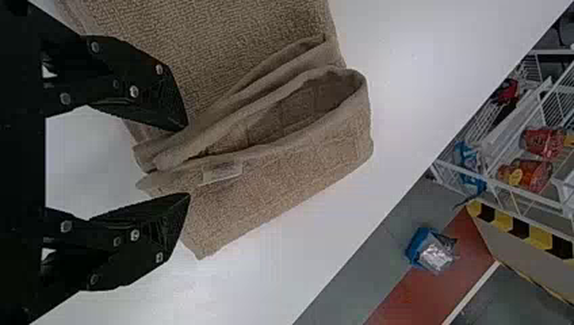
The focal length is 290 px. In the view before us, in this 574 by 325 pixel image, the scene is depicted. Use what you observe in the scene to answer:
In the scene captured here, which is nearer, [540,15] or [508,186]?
[540,15]

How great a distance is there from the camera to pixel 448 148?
1.496m

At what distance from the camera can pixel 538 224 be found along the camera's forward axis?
1.230 metres

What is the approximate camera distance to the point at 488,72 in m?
0.354

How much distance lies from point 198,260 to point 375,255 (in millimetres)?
1613

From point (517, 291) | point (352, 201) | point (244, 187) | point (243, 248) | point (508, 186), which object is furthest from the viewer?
point (517, 291)

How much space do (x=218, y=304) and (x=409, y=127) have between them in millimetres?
274

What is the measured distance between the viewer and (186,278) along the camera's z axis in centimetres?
26.7

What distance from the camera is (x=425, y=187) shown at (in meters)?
1.703

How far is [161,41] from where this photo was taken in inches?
8.15

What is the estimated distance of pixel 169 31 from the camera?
0.206 metres

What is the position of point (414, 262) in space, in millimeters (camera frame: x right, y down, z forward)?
(737, 602, 1747)

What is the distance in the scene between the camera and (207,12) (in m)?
0.211

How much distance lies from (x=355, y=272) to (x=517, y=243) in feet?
3.260

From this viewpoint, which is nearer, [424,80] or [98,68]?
[98,68]

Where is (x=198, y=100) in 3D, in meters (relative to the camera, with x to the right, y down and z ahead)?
(-0.071, -0.046, 0.223)

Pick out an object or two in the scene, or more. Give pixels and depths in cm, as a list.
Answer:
- little pale label [221, 172]: 20.7 cm

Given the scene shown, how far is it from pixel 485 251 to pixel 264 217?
259.1 centimetres
